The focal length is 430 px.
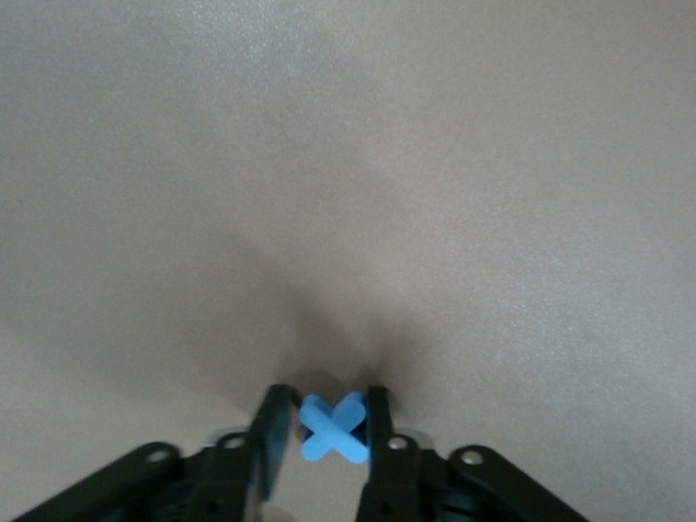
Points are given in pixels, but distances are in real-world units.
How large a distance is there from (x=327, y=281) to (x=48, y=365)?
4.34 inches

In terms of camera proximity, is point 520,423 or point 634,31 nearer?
point 634,31

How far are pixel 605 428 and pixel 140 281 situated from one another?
0.578ft

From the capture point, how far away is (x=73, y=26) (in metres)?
0.141

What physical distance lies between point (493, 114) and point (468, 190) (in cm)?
2.5

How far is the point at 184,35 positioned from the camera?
0.457ft

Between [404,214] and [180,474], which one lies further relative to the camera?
[404,214]

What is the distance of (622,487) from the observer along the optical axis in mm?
155

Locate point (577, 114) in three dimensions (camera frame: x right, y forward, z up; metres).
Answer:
(0.074, 0.137, 0.048)

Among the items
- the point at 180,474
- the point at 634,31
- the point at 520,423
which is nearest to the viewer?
the point at 180,474

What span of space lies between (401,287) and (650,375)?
3.71 inches

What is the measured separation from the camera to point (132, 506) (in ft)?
0.316

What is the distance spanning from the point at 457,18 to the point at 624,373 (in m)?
0.134

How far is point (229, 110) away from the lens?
0.142 meters

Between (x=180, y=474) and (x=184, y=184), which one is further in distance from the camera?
(x=184, y=184)

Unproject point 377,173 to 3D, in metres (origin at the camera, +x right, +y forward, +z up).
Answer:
(0.010, 0.143, 0.029)

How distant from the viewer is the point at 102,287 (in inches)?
6.03

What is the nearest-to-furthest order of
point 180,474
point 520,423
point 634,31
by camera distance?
point 180,474
point 634,31
point 520,423

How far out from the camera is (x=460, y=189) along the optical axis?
142 millimetres

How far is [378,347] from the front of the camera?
0.497 ft

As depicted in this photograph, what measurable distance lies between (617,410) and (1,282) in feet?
0.750

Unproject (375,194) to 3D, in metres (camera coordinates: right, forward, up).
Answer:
(0.009, 0.144, 0.022)

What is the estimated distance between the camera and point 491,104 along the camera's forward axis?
0.138 meters
